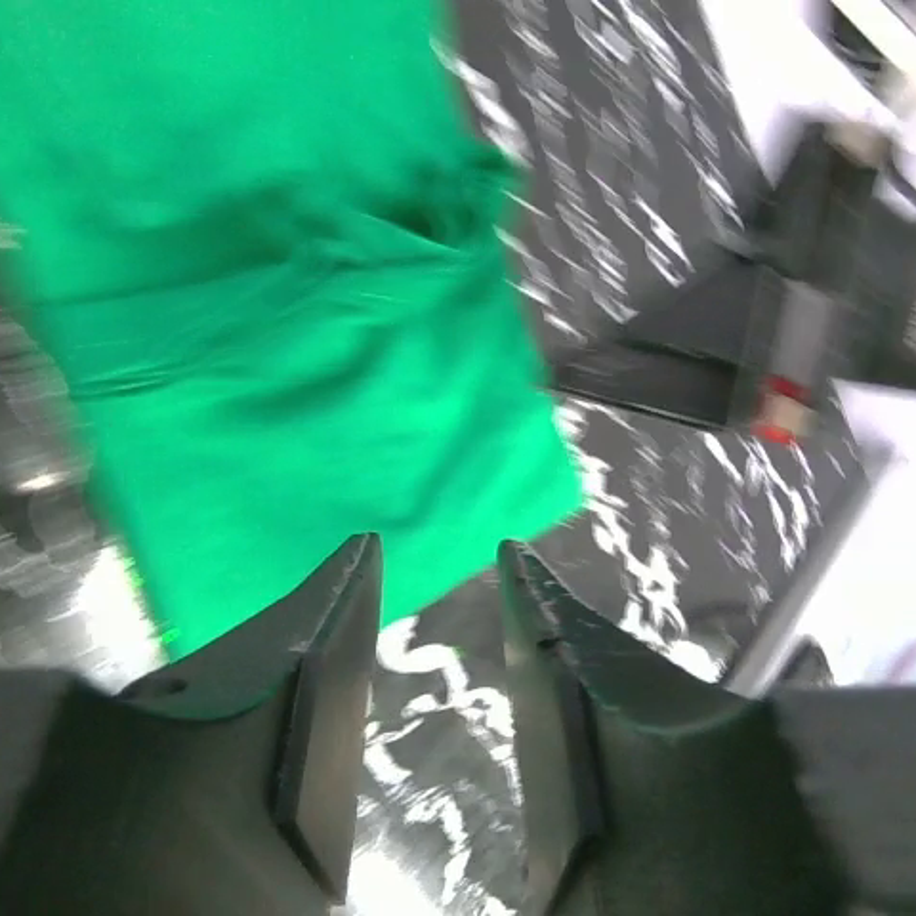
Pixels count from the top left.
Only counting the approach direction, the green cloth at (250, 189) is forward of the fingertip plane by seven inches.
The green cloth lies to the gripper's left.
